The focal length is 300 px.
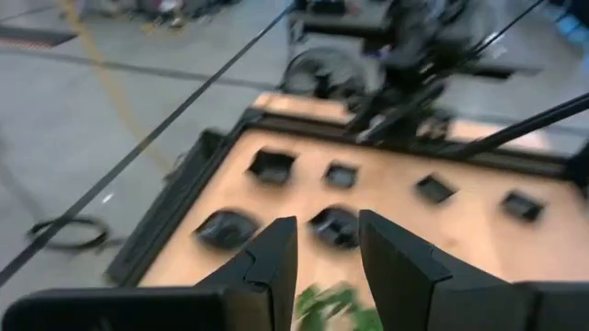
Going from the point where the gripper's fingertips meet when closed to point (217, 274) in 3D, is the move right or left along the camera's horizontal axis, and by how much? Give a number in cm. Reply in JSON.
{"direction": "left", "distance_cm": 2.7}

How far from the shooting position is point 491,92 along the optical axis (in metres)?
2.599

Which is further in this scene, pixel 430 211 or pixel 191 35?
pixel 191 35

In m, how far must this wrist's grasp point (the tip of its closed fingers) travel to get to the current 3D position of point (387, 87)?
0.395

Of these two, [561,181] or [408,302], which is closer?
[408,302]

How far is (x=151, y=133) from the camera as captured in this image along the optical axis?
2126 millimetres

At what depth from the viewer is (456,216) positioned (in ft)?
1.782

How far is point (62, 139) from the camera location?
206.7 centimetres

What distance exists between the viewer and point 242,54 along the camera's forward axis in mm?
3176

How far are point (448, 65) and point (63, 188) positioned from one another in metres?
2.054

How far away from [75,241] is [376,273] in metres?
1.760

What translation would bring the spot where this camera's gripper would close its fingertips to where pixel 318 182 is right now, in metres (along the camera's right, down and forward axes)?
(0.034, 0.009, 0.497)

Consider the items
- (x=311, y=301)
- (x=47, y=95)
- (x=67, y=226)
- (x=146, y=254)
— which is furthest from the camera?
(x=47, y=95)

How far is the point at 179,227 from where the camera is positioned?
520 millimetres

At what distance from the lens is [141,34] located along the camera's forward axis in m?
3.583

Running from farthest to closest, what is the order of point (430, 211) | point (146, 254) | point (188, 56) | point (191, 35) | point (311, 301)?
point (191, 35)
point (188, 56)
point (430, 211)
point (146, 254)
point (311, 301)

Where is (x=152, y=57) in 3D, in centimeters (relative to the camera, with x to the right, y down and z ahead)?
(-150.8, -115.9, 308.8)

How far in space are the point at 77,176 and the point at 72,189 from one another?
0.118 metres

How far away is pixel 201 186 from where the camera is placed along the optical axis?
58.2 cm

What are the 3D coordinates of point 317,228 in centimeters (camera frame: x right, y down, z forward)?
(3.5, 10.0, 49.7)

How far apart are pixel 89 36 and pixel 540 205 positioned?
14.710 ft

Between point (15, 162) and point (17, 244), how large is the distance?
738 mm

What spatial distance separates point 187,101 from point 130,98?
0.495 m

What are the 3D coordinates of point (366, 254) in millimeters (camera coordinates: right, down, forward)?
(22, 27, 94)

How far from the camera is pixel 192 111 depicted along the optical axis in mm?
2348

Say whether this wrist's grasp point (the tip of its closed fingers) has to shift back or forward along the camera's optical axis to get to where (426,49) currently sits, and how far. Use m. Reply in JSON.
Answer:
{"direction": "forward", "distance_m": 0.326}

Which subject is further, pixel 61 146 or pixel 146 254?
pixel 61 146
